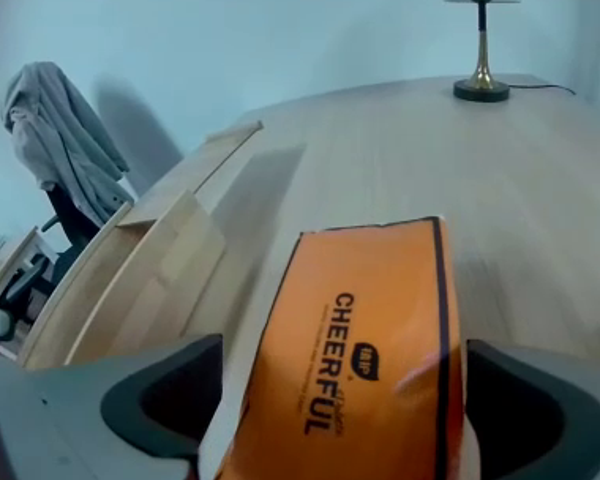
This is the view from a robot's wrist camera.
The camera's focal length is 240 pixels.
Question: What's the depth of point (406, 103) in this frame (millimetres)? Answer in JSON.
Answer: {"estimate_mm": 436}

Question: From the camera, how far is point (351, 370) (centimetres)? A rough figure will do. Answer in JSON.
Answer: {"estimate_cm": 7}

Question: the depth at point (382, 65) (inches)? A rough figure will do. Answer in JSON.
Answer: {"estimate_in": 22}

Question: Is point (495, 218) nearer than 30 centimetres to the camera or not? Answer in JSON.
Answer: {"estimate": true}

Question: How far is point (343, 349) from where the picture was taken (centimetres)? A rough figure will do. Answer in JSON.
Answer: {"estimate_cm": 8}

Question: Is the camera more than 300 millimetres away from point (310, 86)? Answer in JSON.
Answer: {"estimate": true}

